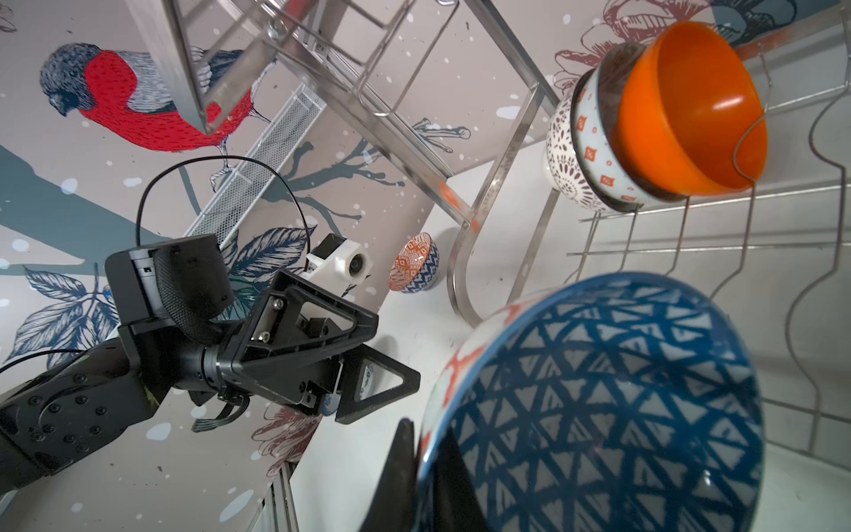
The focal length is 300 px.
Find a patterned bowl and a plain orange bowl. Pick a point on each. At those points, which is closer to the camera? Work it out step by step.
Patterned bowl: pixel (423, 270), depth ~ 49.9 cm
Plain orange bowl: pixel (689, 104), depth ~ 22.2 cm
Compare the depths: 22.2 < 49.9
Closer: plain orange bowl
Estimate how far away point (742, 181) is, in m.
0.199
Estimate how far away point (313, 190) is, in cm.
66.2
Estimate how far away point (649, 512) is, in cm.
11.2
